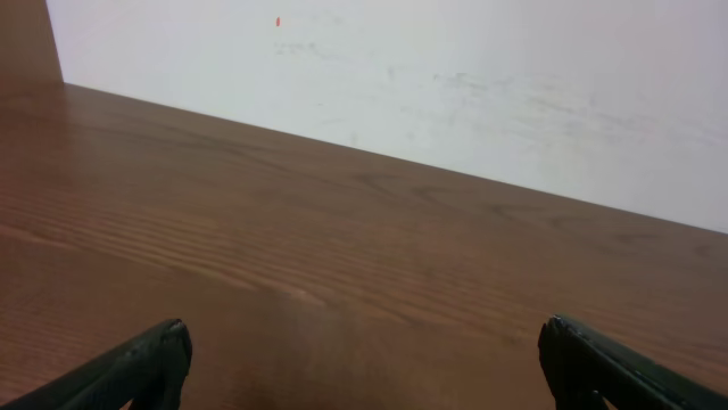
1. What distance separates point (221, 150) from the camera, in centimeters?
52 cm
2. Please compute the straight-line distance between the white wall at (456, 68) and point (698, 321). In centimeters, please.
42 cm
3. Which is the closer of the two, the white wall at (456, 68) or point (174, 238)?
point (174, 238)
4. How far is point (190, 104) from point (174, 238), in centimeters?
32 cm
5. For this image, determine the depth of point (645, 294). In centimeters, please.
43 cm
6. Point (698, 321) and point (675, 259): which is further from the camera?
point (675, 259)
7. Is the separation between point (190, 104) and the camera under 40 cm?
no
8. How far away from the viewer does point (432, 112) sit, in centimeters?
56 cm
